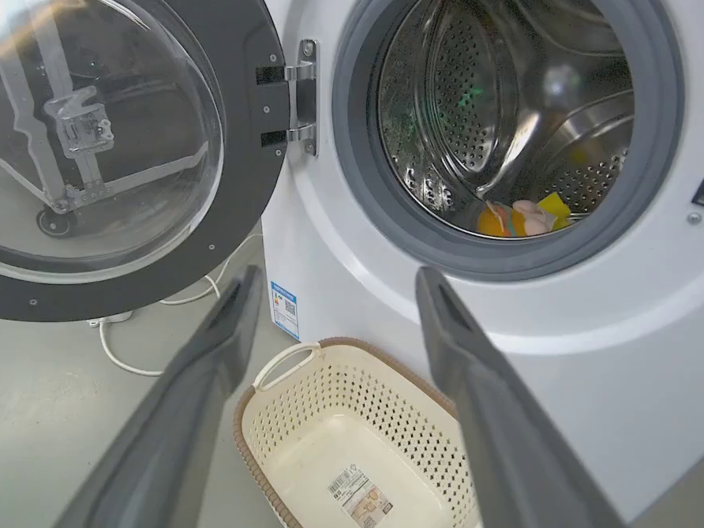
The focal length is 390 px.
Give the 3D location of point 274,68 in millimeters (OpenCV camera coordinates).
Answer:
(-89, -225, 435)

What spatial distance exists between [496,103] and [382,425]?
59.4cm

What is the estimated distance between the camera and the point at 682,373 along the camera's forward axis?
338mm

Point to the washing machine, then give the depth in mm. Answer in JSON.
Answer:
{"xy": [615, 346], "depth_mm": 365}

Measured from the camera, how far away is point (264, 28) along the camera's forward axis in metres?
0.404

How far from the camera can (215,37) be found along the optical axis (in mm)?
378

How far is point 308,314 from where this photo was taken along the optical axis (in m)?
0.679

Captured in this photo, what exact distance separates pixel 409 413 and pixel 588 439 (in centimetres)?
22.6

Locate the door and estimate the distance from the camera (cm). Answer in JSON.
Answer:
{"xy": [237, 22], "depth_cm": 38.4}

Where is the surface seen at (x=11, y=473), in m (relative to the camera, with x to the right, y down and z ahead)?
(-0.516, 0.319, 0.542)

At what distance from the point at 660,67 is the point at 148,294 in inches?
21.86

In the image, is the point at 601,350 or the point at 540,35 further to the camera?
the point at 540,35

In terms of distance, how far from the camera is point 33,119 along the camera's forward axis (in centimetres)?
29.6

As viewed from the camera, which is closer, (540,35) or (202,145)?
(202,145)

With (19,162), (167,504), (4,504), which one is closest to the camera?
(167,504)

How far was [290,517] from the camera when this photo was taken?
395 millimetres

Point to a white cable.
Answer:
[109,352]

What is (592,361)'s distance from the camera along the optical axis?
15.20 inches

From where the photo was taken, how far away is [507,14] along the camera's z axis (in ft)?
2.064

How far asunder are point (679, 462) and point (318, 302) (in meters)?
0.475
